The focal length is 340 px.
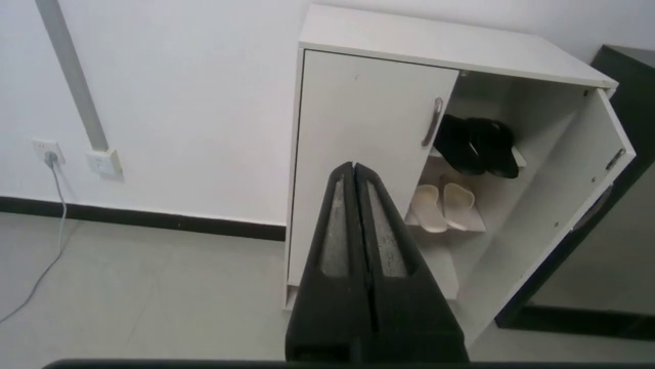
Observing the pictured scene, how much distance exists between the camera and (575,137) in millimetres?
539

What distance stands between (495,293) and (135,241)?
0.995 meters

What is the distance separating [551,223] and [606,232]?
17.5 cm

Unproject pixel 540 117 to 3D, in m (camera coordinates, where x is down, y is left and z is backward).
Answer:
(-0.132, -0.396, -0.618)

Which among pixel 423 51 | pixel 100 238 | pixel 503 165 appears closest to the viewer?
pixel 423 51

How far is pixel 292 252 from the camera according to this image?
72.7 cm

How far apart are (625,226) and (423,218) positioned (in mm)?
392

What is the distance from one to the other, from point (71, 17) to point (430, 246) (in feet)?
3.285

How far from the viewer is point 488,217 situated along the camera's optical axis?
30.17 inches

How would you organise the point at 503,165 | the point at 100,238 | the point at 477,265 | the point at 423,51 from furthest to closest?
1. the point at 100,238
2. the point at 477,265
3. the point at 503,165
4. the point at 423,51

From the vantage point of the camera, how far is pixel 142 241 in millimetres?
1017

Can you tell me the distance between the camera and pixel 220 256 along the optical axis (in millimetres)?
1011

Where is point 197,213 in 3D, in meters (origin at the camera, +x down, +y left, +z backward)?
(0.075, 0.390, -1.019)

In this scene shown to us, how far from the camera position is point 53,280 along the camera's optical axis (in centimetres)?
90.4

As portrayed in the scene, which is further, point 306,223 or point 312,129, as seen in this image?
point 306,223

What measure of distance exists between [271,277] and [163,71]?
60.6 cm

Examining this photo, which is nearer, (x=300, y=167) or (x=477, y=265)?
(x=300, y=167)

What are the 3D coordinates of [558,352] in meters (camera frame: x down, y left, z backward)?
(0.453, -0.645, -0.929)

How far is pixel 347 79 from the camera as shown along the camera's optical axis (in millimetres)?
478

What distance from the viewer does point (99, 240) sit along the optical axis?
39.56 inches

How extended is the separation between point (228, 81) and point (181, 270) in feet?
1.811

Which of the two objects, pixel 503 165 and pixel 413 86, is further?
pixel 503 165

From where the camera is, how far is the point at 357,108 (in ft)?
1.665
